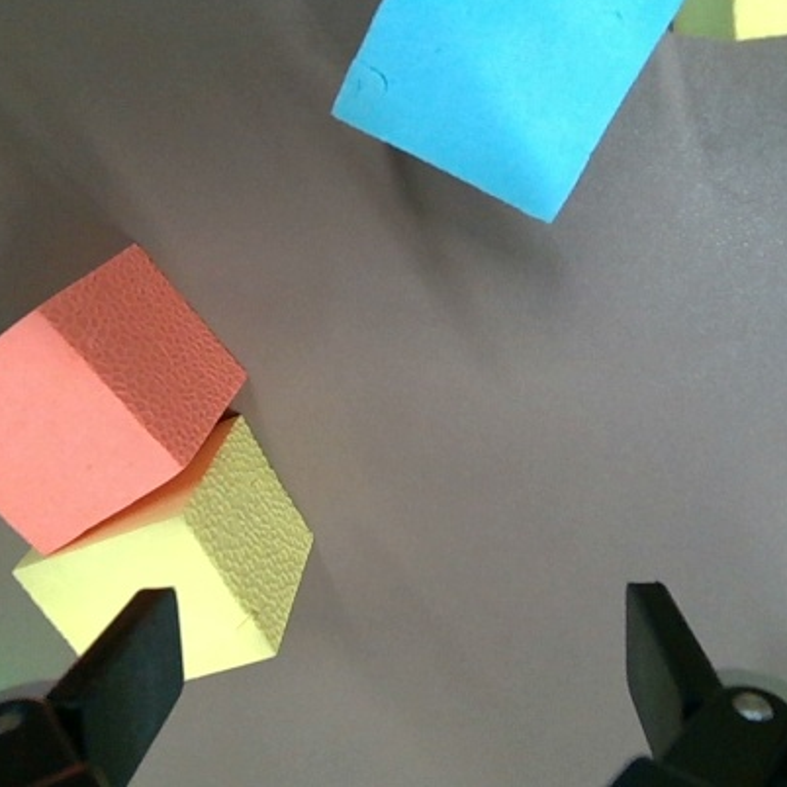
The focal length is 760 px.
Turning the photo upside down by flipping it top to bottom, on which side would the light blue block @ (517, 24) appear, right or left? right
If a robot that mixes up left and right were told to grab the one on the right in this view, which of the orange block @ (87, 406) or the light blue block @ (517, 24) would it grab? the orange block
